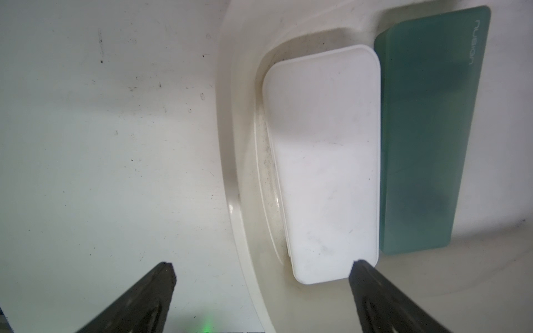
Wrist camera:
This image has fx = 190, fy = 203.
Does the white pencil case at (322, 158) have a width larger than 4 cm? yes
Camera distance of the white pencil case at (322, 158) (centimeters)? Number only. 15.7
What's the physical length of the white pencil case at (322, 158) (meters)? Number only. 0.198
